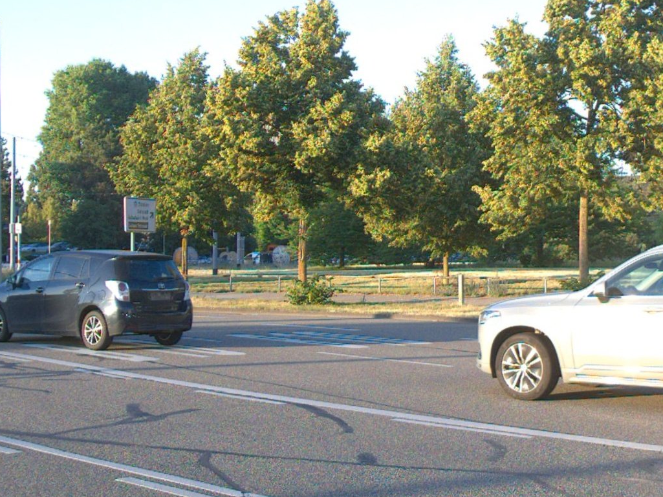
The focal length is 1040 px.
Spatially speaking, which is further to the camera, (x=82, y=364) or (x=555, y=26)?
(x=555, y=26)

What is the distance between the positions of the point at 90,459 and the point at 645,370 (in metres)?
5.77

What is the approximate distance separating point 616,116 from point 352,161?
9.40 metres

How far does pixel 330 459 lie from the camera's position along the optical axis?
8.07 m

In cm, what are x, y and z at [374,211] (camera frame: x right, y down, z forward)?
(144, -117, 3440)

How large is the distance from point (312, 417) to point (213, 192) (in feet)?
123

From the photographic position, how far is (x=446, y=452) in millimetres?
8268

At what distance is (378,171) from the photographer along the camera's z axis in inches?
1266

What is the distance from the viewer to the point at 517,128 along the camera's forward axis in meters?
26.5

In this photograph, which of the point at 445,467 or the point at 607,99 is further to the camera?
the point at 607,99

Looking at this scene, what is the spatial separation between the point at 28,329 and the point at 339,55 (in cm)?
1772

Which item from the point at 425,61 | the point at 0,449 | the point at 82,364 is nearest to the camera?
the point at 0,449

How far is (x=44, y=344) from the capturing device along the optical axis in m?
18.9

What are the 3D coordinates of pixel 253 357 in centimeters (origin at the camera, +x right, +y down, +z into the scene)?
(-121, 163, 1653)

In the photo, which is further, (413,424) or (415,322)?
(415,322)

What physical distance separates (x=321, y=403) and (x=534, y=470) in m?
3.71

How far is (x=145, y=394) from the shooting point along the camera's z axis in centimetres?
1177

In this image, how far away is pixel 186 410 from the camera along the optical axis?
34.7 ft

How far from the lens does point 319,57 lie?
32.6m

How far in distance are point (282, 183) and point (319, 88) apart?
3149 mm

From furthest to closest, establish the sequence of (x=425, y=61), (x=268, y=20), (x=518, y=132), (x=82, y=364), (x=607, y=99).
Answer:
1. (x=425, y=61)
2. (x=268, y=20)
3. (x=518, y=132)
4. (x=607, y=99)
5. (x=82, y=364)

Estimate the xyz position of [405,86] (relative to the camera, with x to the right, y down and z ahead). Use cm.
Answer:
(284, -597, 4016)

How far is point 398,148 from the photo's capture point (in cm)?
3310
